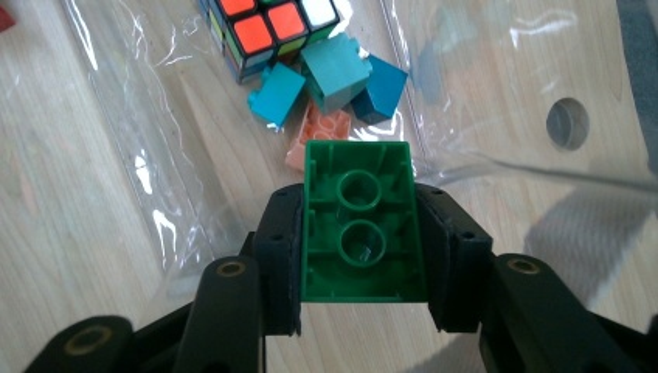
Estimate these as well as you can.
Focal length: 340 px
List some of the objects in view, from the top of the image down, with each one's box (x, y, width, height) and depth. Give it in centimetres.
1. rubik's cube: [199, 0, 141, 82], 16.0 cm
2. clear plastic bag: [62, 0, 596, 322], 28.2 cm
3. teal toy block: [301, 33, 71, 80], 19.0 cm
4. teal toy block: [351, 54, 57, 70], 20.9 cm
5. teal toy block: [248, 64, 58, 65], 19.0 cm
6. orange toy brick: [286, 99, 65, 72], 20.9 cm
7. teal toy block: [301, 140, 126, 163], 11.7 cm

